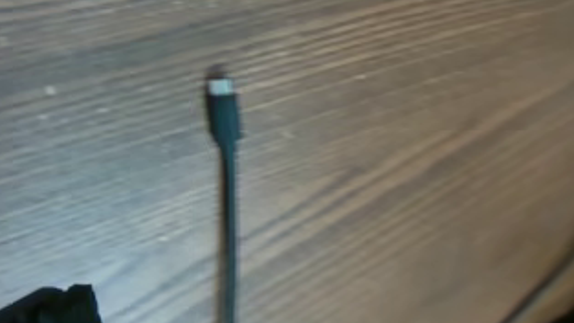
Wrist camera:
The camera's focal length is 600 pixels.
> If I'm looking through this camera, how far away is the spot at 541,197?
[A] 21 cm [B] 38 cm
B
> Which of the two, the spot at 109,222 or the spot at 376,290, is further from the camera?
[A] the spot at 109,222 [B] the spot at 376,290
B
> Range to the spot at 424,155?
[A] 32 cm [B] 18 cm
A
> Estimate the real-world distance between the spot at 424,155 and the spot at 55,200.
[A] 18 cm [B] 37 cm
A
